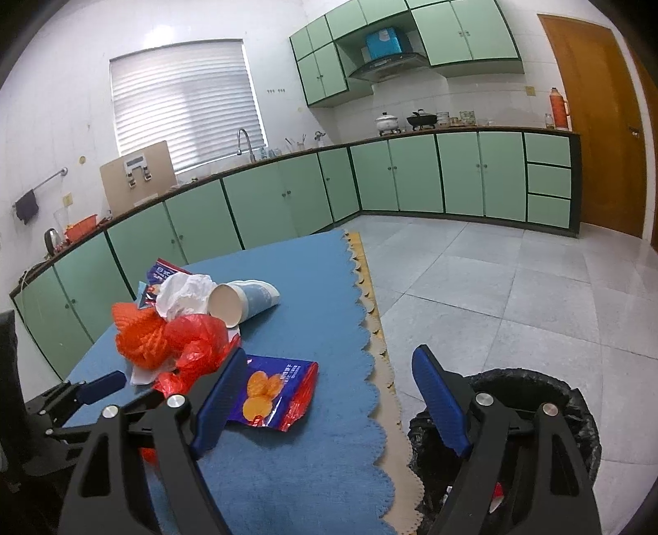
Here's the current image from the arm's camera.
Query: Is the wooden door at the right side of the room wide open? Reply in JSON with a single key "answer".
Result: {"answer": "no"}
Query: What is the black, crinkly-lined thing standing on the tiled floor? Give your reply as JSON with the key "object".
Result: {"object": "trash bin with a black bag"}
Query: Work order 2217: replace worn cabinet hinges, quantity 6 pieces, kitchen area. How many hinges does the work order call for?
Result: The work order calls for 6 pieces.
Query: What is the distance between the camera and the snack wrapper at pixel <276, 391>? I need it in centimeters. Format: JSON
Result: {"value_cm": 17.3}
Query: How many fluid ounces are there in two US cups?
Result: 16 fluid ounces
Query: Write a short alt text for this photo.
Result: Two robot grippers face a table with crumpled litter in a kitchen with green cabinets.
